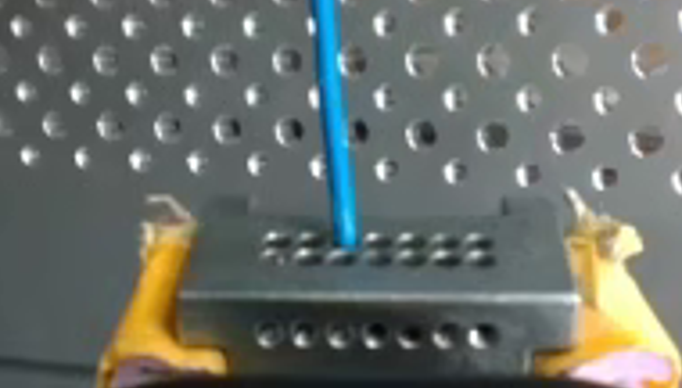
Question: Distance from camera to pixel (x=238, y=296): does it exceed 70 mm? Write 1 for yes and 0 for no.
Answer: 1

Question: Give me the range from the camera to pixel (x=432, y=199). Give it in millimetres. Number only.
Answer: 318

Question: Find the depth of pixel (x=109, y=242). Give it in millimetres. Number only.
Answer: 365

Question: What's the depth of pixel (x=454, y=357) in this frame (millimetres)? Number only.
Answer: 115

Question: What's the depth of pixel (x=34, y=59) in this frame (millimetres)? Number only.
Answer: 365

Question: How far away does pixel (x=558, y=138) sit from the point where this was shot (millimetres)? Number only.
Answer: 303

Question: From this vantage point, how far off is pixel (x=84, y=328) (millimetres)? Number only.
Answer: 374

